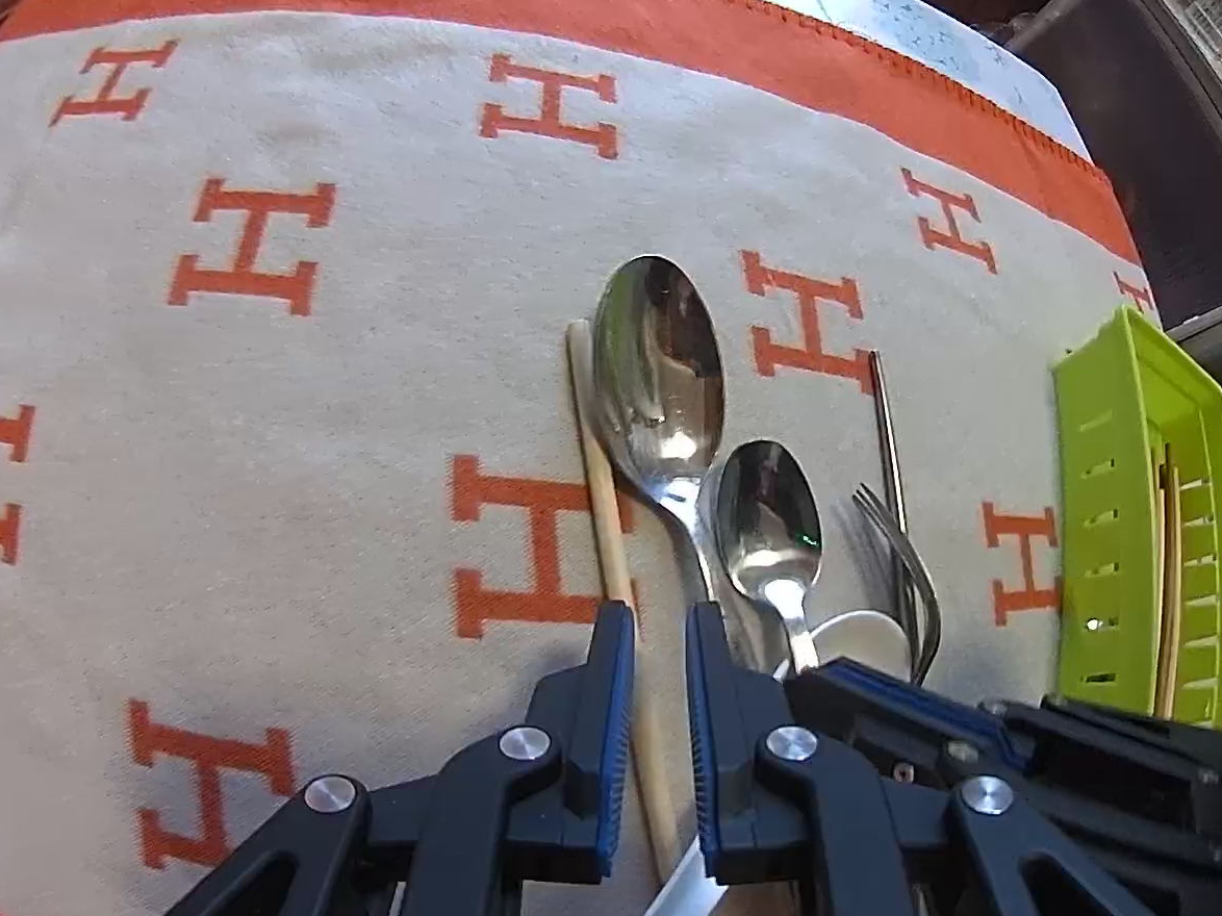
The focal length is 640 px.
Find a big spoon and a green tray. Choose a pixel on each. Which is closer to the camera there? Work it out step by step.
Big spoon: pixel (661, 375), depth ≈ 15.8 cm
Green tray: pixel (1091, 458), depth ≈ 21.6 cm
Comparison: 15.8 < 21.6
Answer: big spoon
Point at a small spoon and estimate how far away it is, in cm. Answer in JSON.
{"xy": [768, 520], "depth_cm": 16.8}
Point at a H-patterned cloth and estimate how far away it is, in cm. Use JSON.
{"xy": [263, 375], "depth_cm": 14.2}
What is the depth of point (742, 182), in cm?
21.3
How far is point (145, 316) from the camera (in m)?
0.132
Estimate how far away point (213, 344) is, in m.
0.139
